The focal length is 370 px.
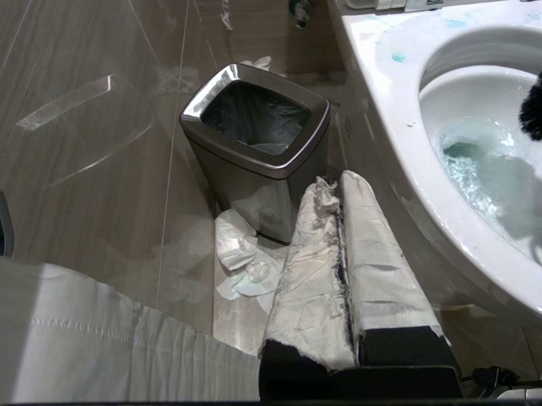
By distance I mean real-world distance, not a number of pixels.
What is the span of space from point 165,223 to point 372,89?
14.68 inches

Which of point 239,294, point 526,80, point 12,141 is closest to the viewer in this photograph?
point 12,141

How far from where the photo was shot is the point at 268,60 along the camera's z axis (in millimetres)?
1117

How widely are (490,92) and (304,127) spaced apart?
1.090 feet

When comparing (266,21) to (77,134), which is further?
(266,21)

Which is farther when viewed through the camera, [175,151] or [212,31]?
[212,31]

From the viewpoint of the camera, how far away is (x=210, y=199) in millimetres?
920

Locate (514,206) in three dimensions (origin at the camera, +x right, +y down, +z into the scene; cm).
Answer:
(40.0, 0.5, 57.1)

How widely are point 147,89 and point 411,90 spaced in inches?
15.46

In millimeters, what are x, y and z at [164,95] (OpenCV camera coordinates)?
(-185, -189, 664)

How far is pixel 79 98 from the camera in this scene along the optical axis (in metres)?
0.397

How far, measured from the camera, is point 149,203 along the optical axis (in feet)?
1.781

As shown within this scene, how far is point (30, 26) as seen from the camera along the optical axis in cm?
33.4

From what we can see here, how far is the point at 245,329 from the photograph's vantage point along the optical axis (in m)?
0.798

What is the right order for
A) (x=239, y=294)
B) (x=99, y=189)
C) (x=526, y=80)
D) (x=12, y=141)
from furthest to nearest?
(x=239, y=294)
(x=526, y=80)
(x=99, y=189)
(x=12, y=141)

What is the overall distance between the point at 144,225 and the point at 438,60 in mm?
490

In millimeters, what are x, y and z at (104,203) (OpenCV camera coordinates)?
(-181, 1, 420)

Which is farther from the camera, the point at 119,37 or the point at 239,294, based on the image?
the point at 239,294

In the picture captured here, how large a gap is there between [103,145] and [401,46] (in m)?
0.425

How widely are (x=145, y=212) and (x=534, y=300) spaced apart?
472mm

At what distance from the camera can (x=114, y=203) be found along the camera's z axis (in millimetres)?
443

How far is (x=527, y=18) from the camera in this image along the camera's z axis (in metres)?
0.529

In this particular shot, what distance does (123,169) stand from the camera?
1.558 ft
